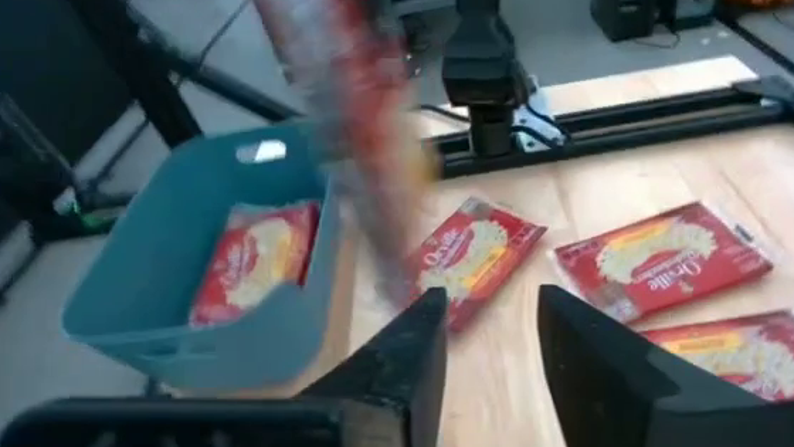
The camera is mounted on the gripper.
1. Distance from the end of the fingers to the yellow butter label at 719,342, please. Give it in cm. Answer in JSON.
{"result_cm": 33.1}
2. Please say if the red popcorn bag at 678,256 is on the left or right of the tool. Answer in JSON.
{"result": "right"}
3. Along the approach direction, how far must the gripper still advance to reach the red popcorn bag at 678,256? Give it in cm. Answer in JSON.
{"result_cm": 29.2}
